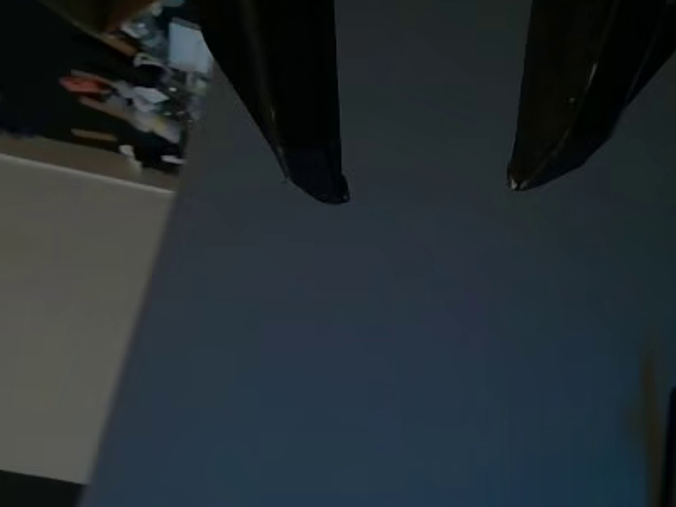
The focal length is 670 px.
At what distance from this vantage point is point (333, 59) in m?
0.084

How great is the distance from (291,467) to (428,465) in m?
0.075

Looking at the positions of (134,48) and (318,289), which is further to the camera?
(134,48)

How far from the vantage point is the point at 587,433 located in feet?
1.246

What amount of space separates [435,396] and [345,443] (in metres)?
0.057

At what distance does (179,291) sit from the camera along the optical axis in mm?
368

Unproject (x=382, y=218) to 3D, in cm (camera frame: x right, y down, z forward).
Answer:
(2.7, -2.0, 39.6)

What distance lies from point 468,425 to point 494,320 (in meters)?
0.063

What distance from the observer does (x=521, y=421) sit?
37.7 centimetres

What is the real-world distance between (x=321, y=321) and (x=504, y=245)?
12.0cm

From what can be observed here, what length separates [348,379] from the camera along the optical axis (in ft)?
1.211

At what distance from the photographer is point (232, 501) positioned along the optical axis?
34.2 centimetres

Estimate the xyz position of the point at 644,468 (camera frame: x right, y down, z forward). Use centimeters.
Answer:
(17.8, 12.5, 37.8)

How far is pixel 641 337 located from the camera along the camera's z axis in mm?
401

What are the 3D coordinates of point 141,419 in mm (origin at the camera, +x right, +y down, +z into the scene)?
(-100, 85, 347)

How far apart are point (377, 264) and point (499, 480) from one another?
13.9cm

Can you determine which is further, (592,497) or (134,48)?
(134,48)

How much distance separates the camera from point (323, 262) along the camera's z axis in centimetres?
38.4

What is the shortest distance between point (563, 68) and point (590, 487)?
0.346 m

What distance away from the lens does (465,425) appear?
37.2 cm
